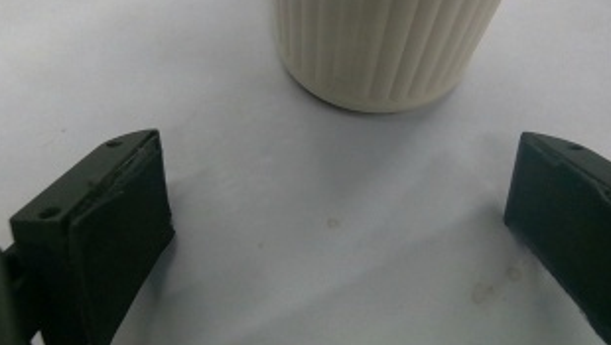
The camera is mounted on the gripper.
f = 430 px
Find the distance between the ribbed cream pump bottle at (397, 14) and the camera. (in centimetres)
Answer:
8.4
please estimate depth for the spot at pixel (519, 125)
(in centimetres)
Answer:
11.5
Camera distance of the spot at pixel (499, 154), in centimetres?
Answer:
11.1
